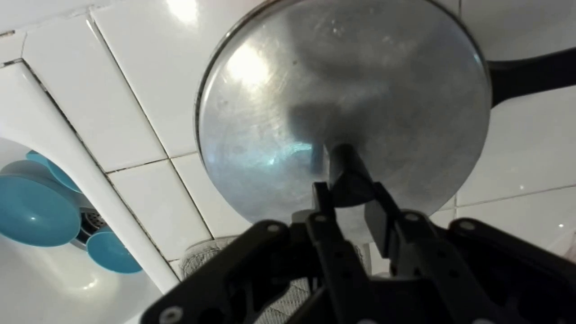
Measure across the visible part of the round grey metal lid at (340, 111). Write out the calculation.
Actual span ≈ 14.6 cm
Edge pixels: (196, 111), (489, 111)
Span in the image = 489 - 196 = 293 px
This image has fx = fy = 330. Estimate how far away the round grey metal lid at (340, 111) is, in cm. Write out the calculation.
Distance from the camera = focal length * actual span / span in the image = 330 * 14.6 / 293 = 16.4 cm
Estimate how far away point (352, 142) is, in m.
0.170
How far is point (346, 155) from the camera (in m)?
0.160
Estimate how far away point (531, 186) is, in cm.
27.8
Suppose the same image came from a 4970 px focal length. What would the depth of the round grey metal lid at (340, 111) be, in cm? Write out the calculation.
Distance from the camera = focal length * actual span / span in the image = 4970 * 14.6 / 293 = 247.7 cm
